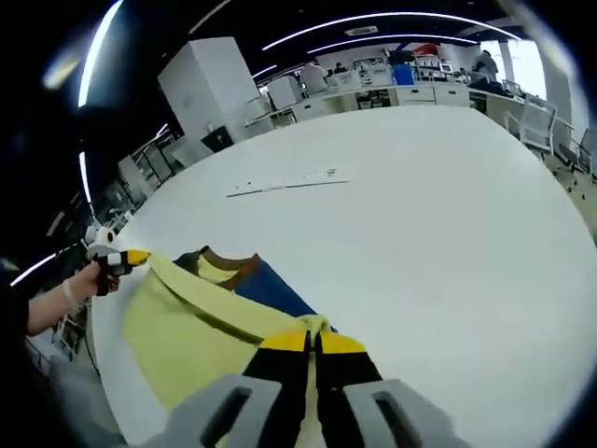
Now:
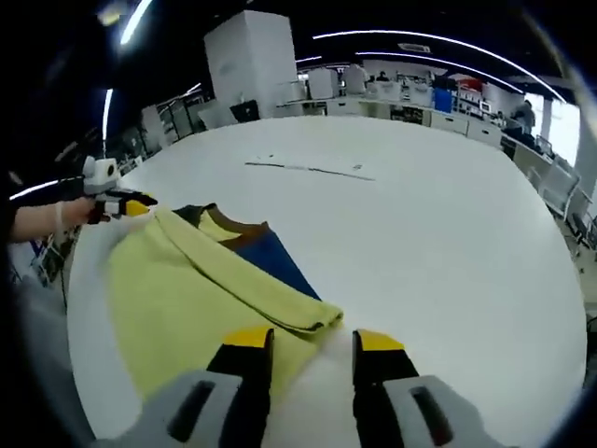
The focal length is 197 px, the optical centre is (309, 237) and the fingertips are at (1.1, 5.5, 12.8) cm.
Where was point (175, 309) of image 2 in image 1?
[196, 355]
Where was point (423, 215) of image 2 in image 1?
[408, 199]
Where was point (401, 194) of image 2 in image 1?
[383, 185]
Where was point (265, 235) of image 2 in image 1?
[258, 267]
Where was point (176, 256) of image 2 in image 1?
[182, 306]
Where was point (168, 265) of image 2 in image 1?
[177, 316]
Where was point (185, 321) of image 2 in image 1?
[208, 363]
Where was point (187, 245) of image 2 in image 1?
[189, 293]
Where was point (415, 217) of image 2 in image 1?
[401, 204]
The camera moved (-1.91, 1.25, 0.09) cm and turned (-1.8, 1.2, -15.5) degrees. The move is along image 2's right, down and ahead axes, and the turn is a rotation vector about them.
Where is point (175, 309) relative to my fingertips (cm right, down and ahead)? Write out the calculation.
Same point in image 1: (196, 355)
Lens distortion: too large to triangulate
Depth ≈ 14.9 cm
Right of the camera ≈ -12.9 cm
Down from the camera ≈ 6.9 cm
Offset = (right, down, depth) - fingertips = (-12.9, 6.9, 14.9) - (1.1, 5.5, 12.8) = (-14.0, 1.4, 2.1) cm
Is that point where the fingertips would close? no
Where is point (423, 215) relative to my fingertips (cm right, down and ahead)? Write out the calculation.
Same point in image 1: (408, 199)
Lens distortion: too large to triangulate
Depth ≈ 21.1 cm
Right of the camera ≈ 13.9 cm
Down from the camera ≈ -2.7 cm
Offset = (right, down, depth) - fingertips = (13.9, -2.7, 21.1) - (1.1, 5.5, 12.8) = (12.8, -8.2, 8.3) cm
Is that point where the fingertips would close? no
